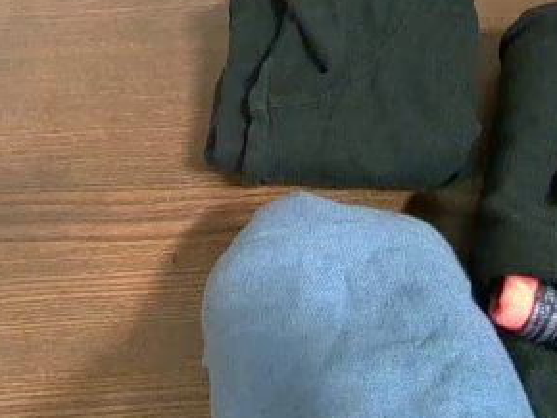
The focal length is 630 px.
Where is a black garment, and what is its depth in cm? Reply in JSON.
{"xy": [344, 92], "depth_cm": 27.7}
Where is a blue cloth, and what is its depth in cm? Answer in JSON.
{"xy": [369, 397], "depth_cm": 15.4}
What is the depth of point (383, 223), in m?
0.207
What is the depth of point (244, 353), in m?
0.175
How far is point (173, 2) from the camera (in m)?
0.404
